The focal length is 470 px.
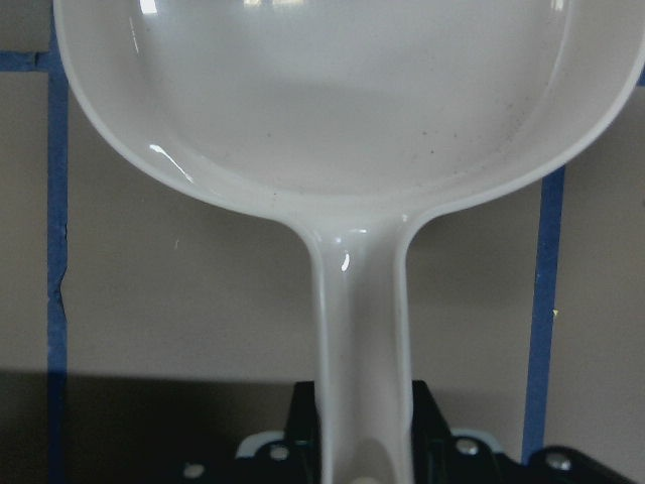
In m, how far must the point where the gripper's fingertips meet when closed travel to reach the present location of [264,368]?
0.08

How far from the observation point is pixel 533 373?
22.7cm

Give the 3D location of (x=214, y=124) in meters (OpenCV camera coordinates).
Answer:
(-0.050, -0.050, 0.204)

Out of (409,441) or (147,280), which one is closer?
(409,441)

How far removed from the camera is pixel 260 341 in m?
0.23

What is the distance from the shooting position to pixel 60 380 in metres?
0.23

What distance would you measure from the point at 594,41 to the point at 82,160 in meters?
0.23

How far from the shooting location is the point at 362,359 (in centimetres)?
14.9

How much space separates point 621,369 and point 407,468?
0.482ft

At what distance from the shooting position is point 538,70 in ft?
0.65

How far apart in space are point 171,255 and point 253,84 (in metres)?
0.09

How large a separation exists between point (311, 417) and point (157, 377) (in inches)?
5.12

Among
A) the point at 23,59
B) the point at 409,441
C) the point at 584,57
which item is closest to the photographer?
the point at 409,441

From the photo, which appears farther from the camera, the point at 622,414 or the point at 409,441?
the point at 622,414

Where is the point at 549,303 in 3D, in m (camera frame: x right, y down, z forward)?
(0.107, 0.031, 0.224)

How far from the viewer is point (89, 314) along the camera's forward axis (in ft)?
0.76

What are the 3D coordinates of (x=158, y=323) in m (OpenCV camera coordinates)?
(-0.084, 0.042, 0.231)

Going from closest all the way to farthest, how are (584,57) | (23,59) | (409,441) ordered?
(409,441)
(584,57)
(23,59)

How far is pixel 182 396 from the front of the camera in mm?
233

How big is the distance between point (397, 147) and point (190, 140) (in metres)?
0.09

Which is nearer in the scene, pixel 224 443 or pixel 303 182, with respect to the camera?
pixel 303 182

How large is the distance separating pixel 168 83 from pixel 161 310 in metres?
0.11

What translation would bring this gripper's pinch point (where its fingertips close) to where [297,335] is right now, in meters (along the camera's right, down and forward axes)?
(-0.026, -0.013, 0.069)

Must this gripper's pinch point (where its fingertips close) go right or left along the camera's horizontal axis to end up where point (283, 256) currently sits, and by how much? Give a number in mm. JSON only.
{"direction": "left", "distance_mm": 33}

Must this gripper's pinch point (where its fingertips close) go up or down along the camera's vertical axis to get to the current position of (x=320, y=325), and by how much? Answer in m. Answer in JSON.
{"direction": "up", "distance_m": 0.032}

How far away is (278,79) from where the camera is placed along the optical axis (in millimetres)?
205

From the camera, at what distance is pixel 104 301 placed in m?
0.23
